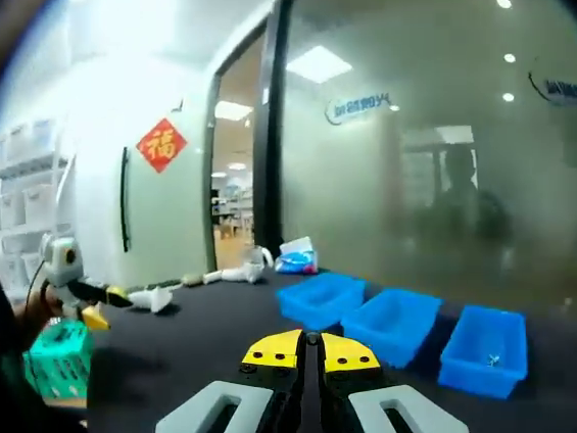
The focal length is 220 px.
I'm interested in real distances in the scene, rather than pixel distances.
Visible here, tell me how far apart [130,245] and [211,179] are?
33.87 inches

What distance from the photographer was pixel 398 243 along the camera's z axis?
19.86 inches

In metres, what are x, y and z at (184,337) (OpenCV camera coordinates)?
(-0.199, 0.215, 0.319)

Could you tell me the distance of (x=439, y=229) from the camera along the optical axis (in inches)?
16.31

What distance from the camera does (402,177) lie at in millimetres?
486

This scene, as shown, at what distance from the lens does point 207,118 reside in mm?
1625

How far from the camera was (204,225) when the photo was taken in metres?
1.668

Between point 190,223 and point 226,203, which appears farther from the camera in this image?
point 226,203

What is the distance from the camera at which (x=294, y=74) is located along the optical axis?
80.6 cm

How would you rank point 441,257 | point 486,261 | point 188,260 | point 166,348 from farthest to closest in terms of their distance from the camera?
1. point 188,260
2. point 441,257
3. point 486,261
4. point 166,348

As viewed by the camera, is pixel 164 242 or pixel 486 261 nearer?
pixel 486 261

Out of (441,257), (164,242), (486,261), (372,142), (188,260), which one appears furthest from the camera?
(188,260)

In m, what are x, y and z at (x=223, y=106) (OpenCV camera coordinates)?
(-0.557, -0.903, 1.566)

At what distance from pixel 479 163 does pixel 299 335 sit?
0.498m

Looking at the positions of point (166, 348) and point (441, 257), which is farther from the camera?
point (441, 257)

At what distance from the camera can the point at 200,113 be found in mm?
1586

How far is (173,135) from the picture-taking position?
1.475m

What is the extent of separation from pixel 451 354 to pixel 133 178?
1888mm

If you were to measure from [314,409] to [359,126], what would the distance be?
66.1 centimetres

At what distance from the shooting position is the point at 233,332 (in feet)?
1.145

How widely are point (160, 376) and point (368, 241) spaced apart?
58.3 cm

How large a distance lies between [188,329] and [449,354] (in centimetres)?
43.5

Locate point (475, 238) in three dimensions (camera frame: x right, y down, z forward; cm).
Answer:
(40.5, 4.2, 34.1)
